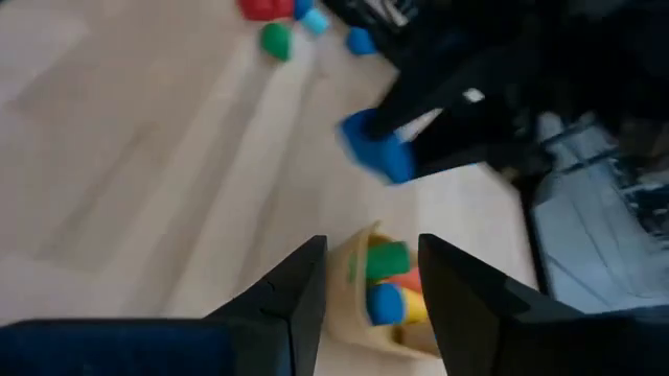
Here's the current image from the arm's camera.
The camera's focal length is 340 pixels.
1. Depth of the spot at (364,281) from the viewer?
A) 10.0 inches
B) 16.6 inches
A) 10.0 inches
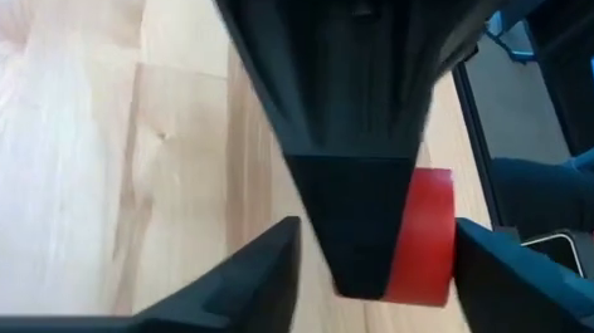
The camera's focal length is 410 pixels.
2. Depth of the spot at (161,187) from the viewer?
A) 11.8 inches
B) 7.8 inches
B) 7.8 inches
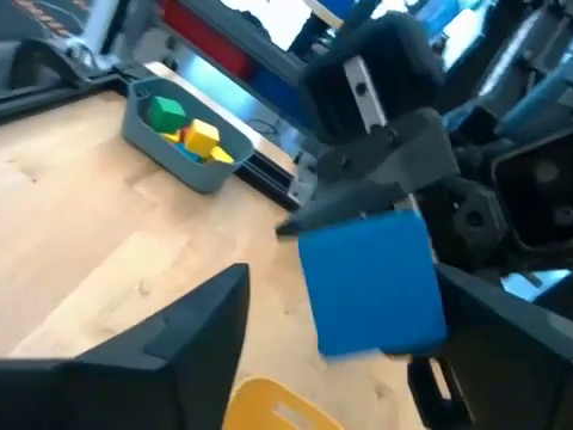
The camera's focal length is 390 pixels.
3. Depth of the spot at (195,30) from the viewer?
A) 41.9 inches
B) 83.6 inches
B) 83.6 inches
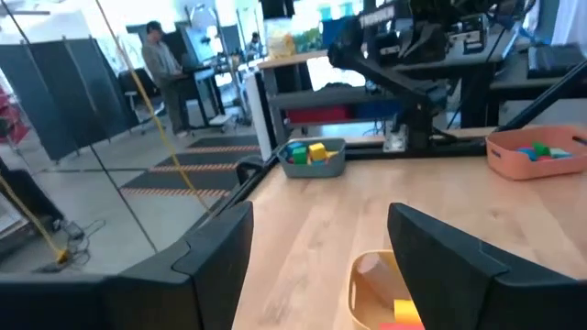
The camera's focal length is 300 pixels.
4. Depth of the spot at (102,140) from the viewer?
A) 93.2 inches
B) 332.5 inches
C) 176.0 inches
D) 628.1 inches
C) 176.0 inches
